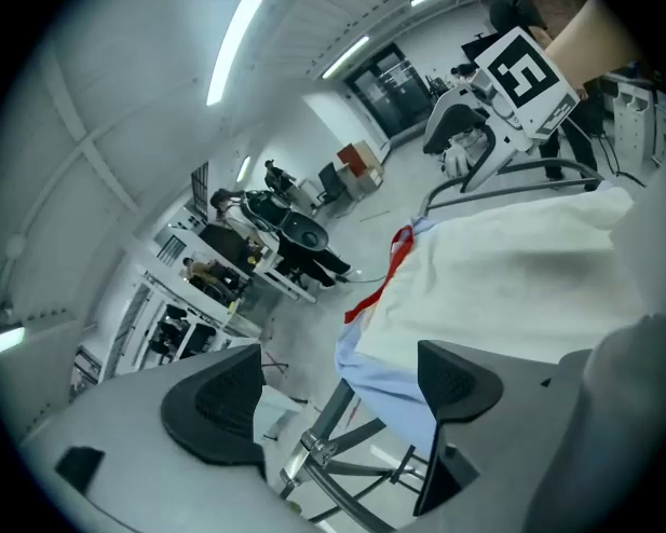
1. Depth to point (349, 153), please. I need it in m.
2.924
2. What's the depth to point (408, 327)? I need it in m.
0.199
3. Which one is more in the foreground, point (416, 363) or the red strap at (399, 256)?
point (416, 363)
